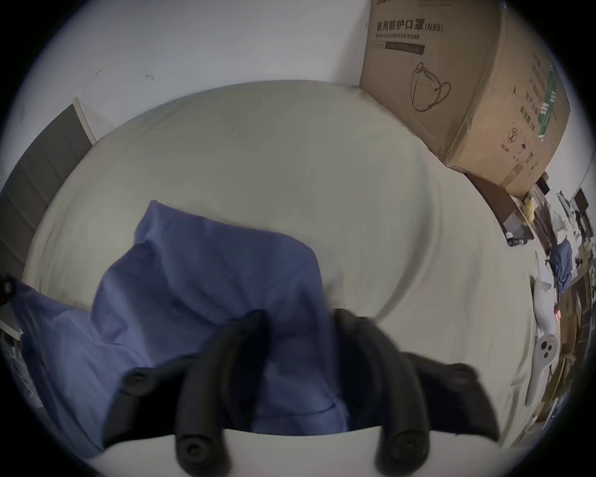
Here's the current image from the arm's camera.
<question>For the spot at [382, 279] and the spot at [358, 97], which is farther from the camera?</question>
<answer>The spot at [358, 97]</answer>
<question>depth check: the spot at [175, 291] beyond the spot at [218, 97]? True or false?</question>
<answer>False</answer>
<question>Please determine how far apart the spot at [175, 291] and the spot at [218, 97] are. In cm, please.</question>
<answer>About 54.9 cm</answer>
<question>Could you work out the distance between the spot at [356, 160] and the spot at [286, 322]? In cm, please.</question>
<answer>About 19.3 cm</answer>
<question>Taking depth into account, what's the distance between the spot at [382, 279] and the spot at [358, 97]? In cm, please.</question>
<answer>About 55.3 cm</answer>
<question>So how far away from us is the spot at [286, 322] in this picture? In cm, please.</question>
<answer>About 10.4 cm</answer>
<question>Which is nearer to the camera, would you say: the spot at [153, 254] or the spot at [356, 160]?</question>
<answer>The spot at [153, 254]</answer>
